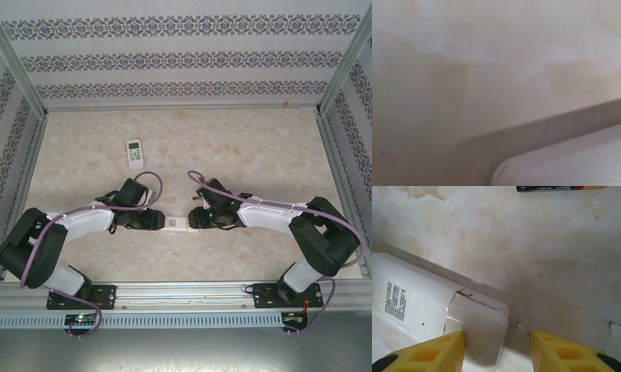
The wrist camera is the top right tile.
depth of point (374, 180)
Answer in a sentence.
The camera sees point (374, 180) at a depth of 8.5 centimeters.

Say the depth of point (614, 181). Answer in a sentence.
From where the picture was taken, point (614, 181) is about 9.5 centimeters away.

Quick sanity check: point (522, 4) more than 20 centimeters out from the camera?
No.

From the viewpoint of this shot, is point (415, 66) under 6 centimeters away?
No.

Tell me the distance from the camera to point (561, 158). Answer in a sentence.
From the lens, point (561, 158) is about 9.4 centimeters away.

how far away is point (492, 129) from the camera in this shot
Answer in a sentence.
Looking through the camera, point (492, 129) is about 9.8 centimeters away.

